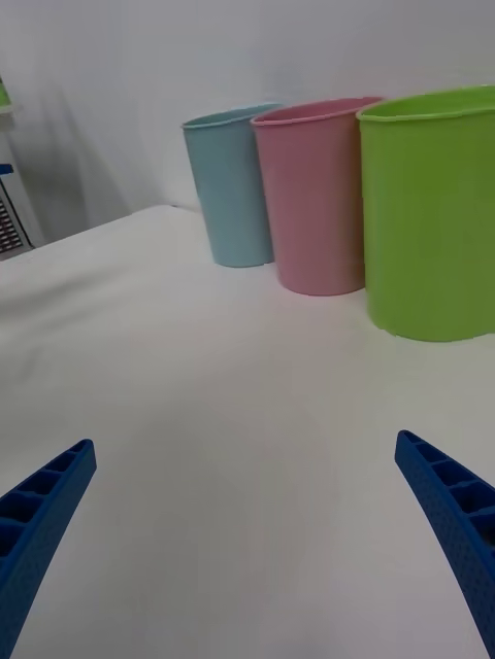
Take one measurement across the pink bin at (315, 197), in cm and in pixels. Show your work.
Physical size ≈ 27.0 cm
Edges: (315, 102), (339, 294)
Size in the image = √((339 − 315)² + (294 − 102)²) = 193 px
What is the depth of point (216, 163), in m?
0.584
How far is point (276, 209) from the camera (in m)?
0.518
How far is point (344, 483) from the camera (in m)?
0.305
